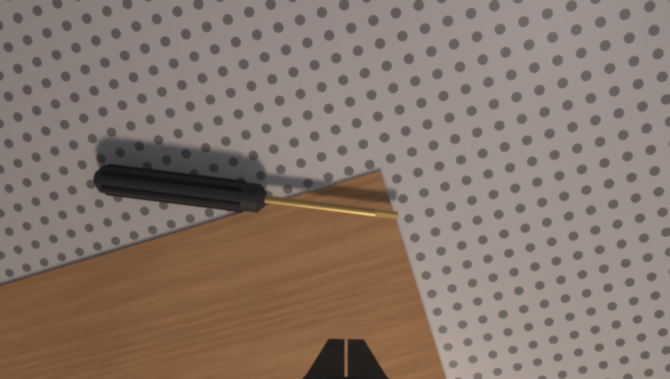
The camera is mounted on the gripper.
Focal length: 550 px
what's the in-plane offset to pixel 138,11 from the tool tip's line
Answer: 8.9 cm to the left; 8.6 cm up
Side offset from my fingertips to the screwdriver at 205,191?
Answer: 6.2 cm to the left
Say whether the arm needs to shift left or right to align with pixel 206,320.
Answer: left
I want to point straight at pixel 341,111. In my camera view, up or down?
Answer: up
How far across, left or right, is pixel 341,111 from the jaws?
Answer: 0.2 cm to the left
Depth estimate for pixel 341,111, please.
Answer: approximately 24.3 cm
